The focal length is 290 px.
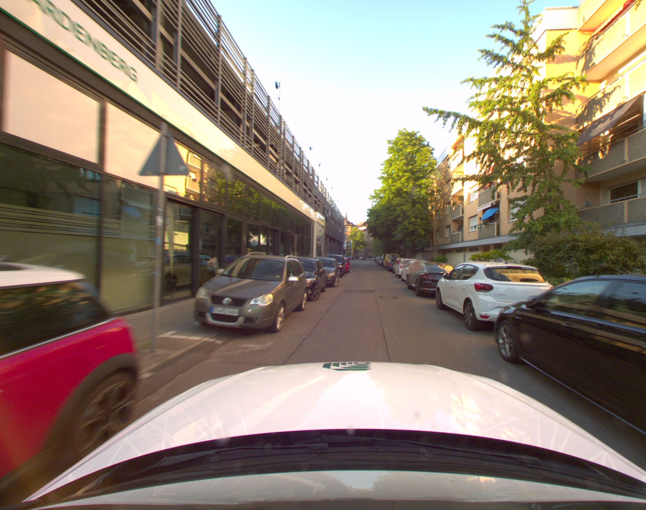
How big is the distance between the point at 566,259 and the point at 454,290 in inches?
222

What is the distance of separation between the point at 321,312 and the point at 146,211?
26.4 metres

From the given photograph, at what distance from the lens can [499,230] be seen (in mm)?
20541

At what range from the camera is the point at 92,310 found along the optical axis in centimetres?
243

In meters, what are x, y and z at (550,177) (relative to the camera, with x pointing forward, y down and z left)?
(12.84, -3.53, -10.61)

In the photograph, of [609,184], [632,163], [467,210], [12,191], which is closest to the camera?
[632,163]

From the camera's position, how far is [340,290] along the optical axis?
13.9 metres

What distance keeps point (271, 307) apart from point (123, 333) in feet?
10.3

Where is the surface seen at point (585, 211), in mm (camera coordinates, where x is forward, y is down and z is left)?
(14229, -2247, -13664)

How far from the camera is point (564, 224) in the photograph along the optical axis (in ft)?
36.3

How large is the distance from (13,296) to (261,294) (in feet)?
12.5

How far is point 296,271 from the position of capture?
762cm

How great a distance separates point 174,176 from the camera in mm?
4617

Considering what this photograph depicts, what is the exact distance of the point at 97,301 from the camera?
2452 mm

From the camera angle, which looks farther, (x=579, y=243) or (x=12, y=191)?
(x=12, y=191)

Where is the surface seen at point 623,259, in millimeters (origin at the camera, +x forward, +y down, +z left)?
(8454, 140, -9343)

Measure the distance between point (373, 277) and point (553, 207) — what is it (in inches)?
473

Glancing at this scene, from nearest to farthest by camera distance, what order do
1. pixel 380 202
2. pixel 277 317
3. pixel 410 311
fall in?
pixel 277 317 → pixel 410 311 → pixel 380 202

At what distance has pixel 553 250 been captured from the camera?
9.98 m

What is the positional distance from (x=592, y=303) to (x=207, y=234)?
40.4 m

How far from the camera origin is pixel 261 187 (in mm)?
14804

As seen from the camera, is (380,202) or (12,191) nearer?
(12,191)

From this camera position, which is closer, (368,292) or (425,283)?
(425,283)
